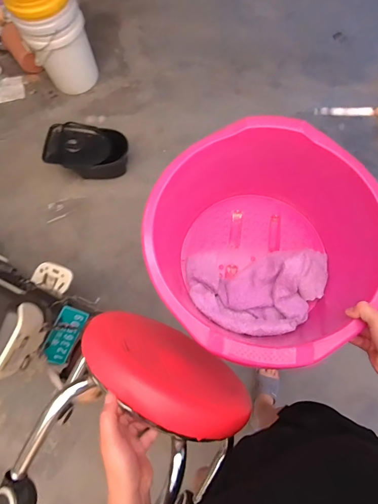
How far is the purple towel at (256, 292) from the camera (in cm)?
62.6
